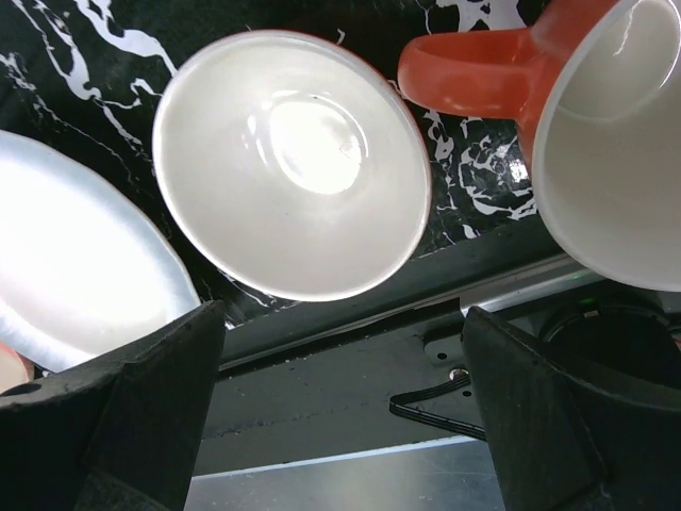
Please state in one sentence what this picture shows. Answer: The picture shows a view from above of a white-interior bowl, an orange-red mug and a pale dish on a black marbled surface, with dark gripper fingers in the foreground.
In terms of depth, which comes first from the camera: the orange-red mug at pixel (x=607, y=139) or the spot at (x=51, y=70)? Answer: orange-red mug at pixel (x=607, y=139)
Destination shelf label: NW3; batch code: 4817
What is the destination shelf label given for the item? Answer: The destination shelf label is NW3.
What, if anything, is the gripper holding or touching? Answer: The gripper does not appear to be holding anything.
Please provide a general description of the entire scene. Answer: Several pieces of dishware rest on a black surface with white marble-like veining, including a bowl with a white interior, an orange-red mug and a pale, shiny dish at the left. Two dark gripper fingers extend into the lower part of the view. Below the edge of the surface are a dark grey panel and a black strap or cable.
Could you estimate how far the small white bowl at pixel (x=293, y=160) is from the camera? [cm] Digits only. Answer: 21.3
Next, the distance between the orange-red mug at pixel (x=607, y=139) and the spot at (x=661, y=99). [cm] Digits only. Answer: 2.8
